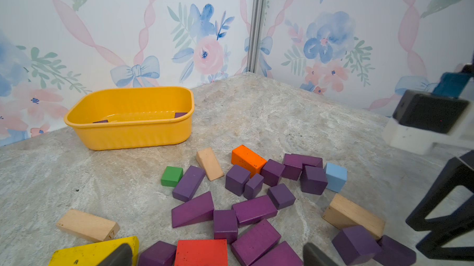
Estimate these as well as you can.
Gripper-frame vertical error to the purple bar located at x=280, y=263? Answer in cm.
10.9 cm down

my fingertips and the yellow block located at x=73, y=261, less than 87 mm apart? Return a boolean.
false

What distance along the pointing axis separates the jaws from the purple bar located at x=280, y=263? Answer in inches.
2.4 in

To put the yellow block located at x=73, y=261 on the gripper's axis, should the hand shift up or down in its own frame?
down

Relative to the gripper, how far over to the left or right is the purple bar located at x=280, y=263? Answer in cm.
7.0 cm to the right

